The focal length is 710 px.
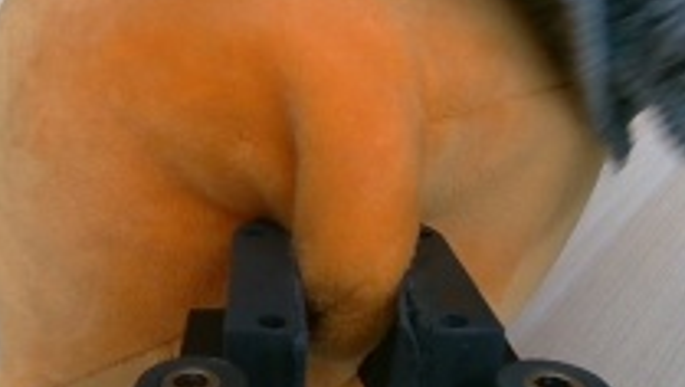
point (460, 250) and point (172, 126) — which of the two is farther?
point (460, 250)

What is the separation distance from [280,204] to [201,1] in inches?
1.10

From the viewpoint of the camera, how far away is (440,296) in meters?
0.084

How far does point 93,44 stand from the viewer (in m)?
0.094

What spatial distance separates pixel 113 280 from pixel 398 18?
58mm

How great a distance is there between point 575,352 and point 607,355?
0.034 ft

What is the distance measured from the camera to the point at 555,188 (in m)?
0.117

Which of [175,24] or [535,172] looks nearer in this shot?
[175,24]

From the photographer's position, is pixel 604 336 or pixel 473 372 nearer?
pixel 473 372

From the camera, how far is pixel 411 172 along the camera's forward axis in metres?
0.089

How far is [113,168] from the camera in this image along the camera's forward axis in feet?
0.318

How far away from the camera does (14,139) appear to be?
0.341ft

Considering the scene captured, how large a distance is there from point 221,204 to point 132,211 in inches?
0.52

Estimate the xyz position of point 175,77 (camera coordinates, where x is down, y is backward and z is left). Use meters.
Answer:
(-0.015, -0.091, 0.022)

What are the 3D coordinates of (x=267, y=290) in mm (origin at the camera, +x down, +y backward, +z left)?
(11, -83, 9)

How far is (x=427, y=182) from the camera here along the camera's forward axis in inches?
3.95

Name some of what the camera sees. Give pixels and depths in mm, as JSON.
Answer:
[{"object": "orange plush ball", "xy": [234, 155], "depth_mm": 94}]

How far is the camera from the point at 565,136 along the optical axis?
0.359ft
